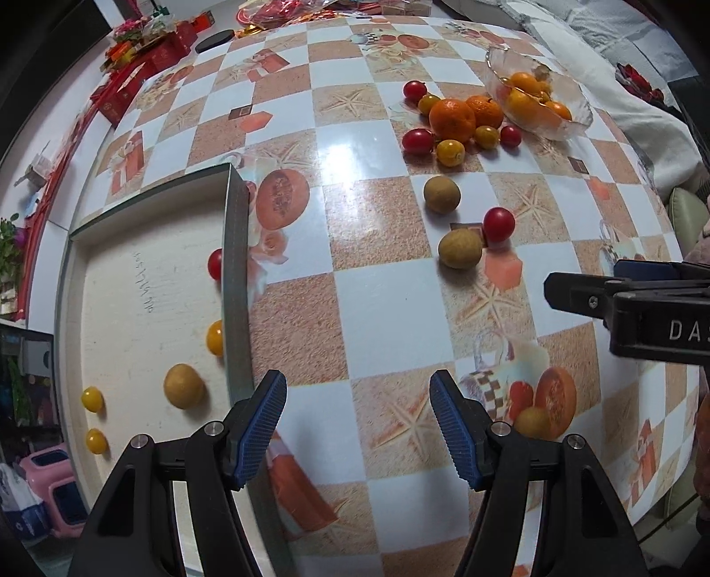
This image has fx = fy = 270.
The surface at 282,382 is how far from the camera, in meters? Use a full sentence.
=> From the lens, the surface at 282,382 is about 0.115 m away.
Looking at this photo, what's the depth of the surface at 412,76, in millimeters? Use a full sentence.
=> The surface at 412,76 is at a depth of 213 mm.
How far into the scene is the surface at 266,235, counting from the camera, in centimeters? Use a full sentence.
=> The depth of the surface at 266,235 is 17.9 cm.
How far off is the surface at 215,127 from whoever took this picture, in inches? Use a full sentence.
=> The estimated depth of the surface at 215,127 from the camera is 8.2 in.
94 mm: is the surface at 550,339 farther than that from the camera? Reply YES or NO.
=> YES.
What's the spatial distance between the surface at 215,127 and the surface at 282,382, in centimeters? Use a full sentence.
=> As the crow flies, the surface at 215,127 to the surface at 282,382 is 25.7 cm.
